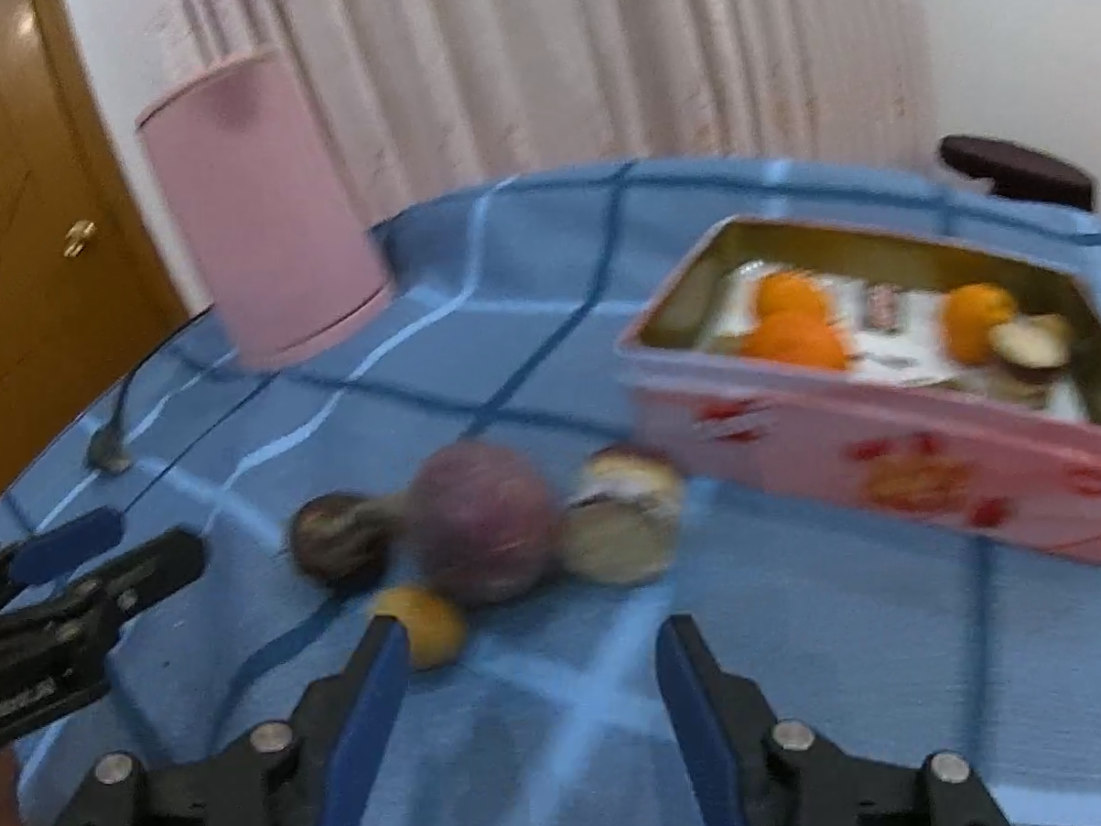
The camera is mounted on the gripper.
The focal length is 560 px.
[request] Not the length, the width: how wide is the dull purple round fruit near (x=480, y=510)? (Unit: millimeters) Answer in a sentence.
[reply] In reality, the dull purple round fruit near (x=480, y=510) is 42 mm wide.
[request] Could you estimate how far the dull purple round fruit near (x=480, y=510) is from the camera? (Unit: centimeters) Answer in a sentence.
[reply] The distance from the camera to the dull purple round fruit near (x=480, y=510) is 14.5 cm.
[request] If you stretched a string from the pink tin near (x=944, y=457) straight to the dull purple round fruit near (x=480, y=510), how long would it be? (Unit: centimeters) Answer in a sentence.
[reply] The estimated distance from the dull purple round fruit near (x=480, y=510) to the pink tin near (x=944, y=457) is 13.7 cm.
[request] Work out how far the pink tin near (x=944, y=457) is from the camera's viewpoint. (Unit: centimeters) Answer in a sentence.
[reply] Looking through the camera, the pink tin near (x=944, y=457) is about 13.3 cm away.
